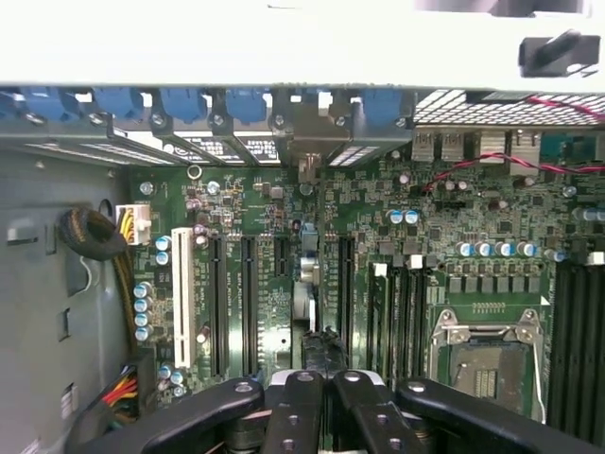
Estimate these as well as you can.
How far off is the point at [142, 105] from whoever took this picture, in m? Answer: 0.12 metres
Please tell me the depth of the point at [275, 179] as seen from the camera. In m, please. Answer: 0.23 metres
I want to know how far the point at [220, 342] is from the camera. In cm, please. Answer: 24 centimetres
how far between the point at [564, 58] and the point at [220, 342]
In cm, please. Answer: 22 centimetres
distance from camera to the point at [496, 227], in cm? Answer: 24 centimetres
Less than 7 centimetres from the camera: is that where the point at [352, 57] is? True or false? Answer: False
